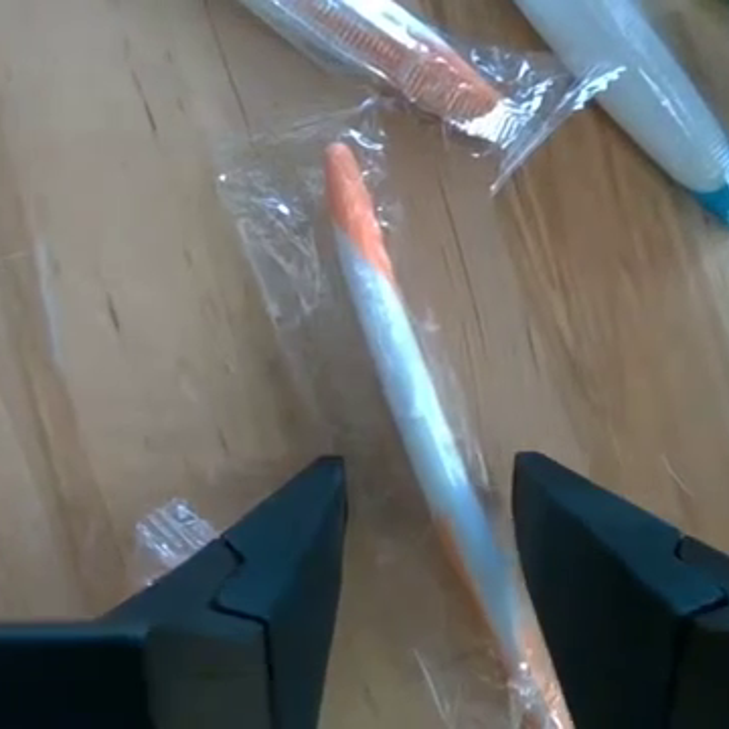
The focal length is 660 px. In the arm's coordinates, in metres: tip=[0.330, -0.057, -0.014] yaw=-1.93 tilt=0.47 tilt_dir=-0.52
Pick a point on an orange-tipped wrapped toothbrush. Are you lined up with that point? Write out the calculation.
Orange-tipped wrapped toothbrush: pixel (393, 335)
Spot straight below the gripper: (440, 477)
Gap right in the image: about -0.008 m
Gap up in the image: about 0.024 m
Image right, in the arm's axes = (cos(yaw), sin(yaw)) = (cos(-1.93), sin(-1.93)) = (-0.352, -0.936)
Image up, in the arm's axes = (-sin(yaw), cos(yaw)) = (0.936, -0.352)
Move = gap right * image right + gap up * image up = -0.008 * (-0.352, -0.936) + 0.024 * (0.936, -0.352) = (0.025, -0.001) m
Target = tip + move = (0.330, -0.057) + (0.025, -0.001) = (0.355, -0.058) m
Distance to move = sqrt(0.025^2 + (-0.001)^2) = 0.025 m
Lined up (within 0.02 m)? 0.025 >= 0.02, so no
